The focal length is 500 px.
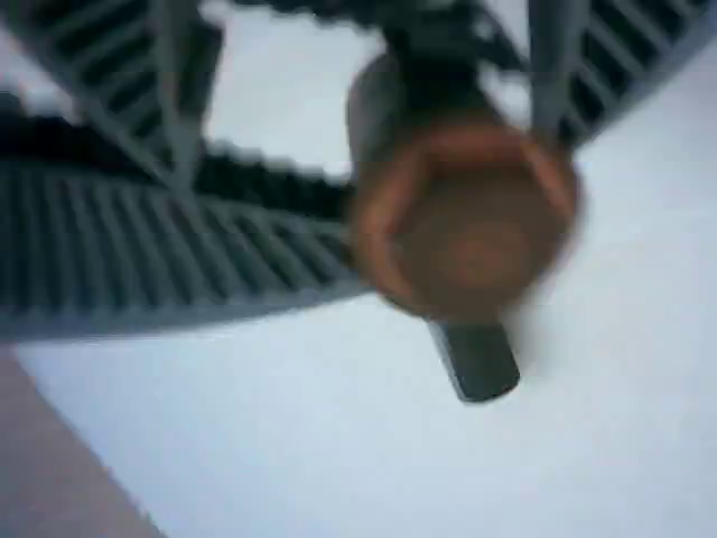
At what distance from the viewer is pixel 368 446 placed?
22.7 centimetres

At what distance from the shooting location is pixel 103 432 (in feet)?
0.660

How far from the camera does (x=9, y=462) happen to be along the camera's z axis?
18.7 centimetres

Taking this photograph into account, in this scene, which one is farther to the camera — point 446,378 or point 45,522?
point 446,378

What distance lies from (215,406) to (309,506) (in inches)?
2.25

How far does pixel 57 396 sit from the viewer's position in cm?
20.3

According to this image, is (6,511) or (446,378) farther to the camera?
(446,378)

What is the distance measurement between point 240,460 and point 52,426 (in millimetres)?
73

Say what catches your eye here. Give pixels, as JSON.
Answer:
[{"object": "bolt", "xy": [471, 235]}]

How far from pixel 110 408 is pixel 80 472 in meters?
0.025

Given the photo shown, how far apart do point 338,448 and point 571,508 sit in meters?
0.122

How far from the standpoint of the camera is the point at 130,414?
20.7cm

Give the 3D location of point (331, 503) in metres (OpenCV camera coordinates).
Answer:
(-0.011, 0.098, 0.212)

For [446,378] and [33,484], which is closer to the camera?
[33,484]

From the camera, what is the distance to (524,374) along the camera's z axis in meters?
0.270

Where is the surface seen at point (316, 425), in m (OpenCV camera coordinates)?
(-0.019, 0.069, 0.225)

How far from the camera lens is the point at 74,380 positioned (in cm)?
20.8

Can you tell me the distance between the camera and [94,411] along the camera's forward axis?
0.669 ft
